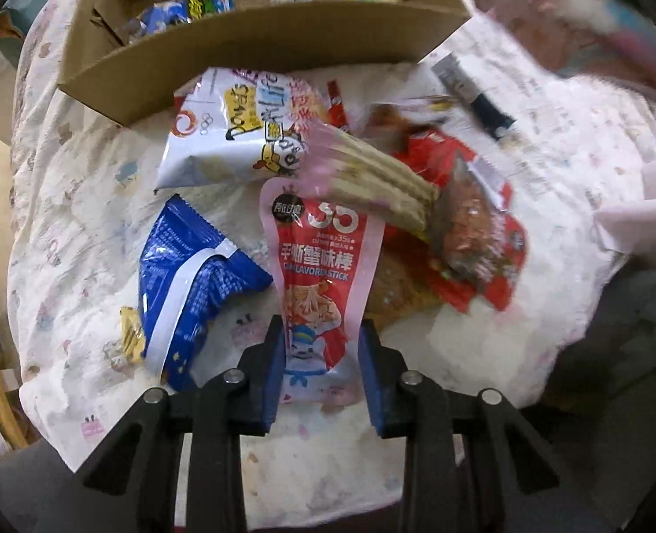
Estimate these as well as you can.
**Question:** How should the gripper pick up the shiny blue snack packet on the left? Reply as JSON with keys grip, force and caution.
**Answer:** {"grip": "pinch across the middle of the packet", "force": "light", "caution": "don't crush the contents or tear the wrapper"}

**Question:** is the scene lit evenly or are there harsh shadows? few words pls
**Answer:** Fairly even, soft light

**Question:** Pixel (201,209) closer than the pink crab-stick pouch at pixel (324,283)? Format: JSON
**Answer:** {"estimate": false}

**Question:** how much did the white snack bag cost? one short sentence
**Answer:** I can't tell its cost from the photo.

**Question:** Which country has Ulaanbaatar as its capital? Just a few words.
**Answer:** Mongolia

